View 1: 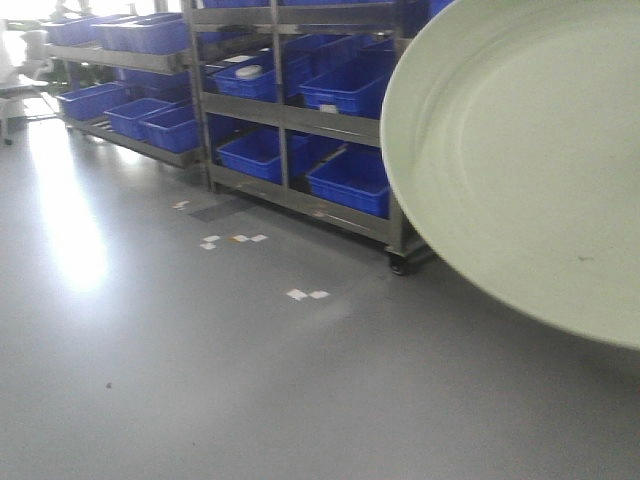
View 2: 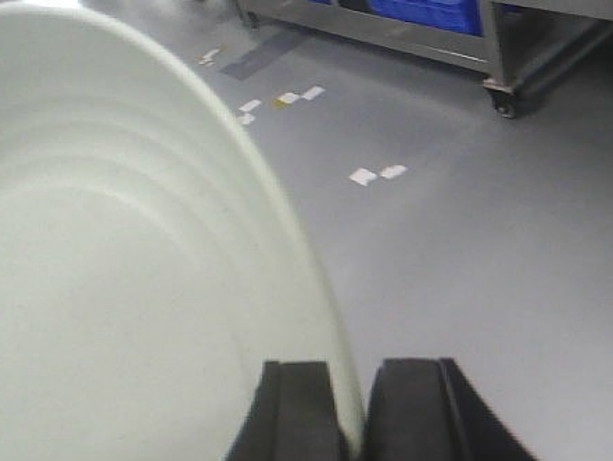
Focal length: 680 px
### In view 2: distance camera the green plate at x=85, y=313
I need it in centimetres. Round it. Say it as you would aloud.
Twenty-one centimetres.

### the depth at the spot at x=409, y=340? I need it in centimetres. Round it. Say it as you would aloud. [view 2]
One hundred thirty-four centimetres.

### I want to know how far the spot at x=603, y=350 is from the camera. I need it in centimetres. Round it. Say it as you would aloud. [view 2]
One hundred eighteen centimetres.

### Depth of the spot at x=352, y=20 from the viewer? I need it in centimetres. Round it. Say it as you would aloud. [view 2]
Two hundred fourteen centimetres.

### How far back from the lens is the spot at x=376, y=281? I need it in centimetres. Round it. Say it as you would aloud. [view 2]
One hundred fifty centimetres.

